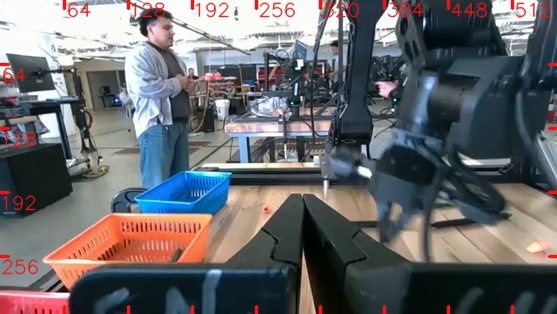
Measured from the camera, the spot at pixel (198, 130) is 5.11 meters away.
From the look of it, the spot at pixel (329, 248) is 0.07 meters from the camera.
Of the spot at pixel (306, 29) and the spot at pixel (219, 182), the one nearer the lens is the spot at pixel (219, 182).
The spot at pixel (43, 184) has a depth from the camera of 2.65 meters.
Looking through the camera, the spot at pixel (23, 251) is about 1.96 meters away.
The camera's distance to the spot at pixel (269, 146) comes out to 2.51 meters.
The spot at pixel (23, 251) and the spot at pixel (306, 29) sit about 4.26 meters from each other.
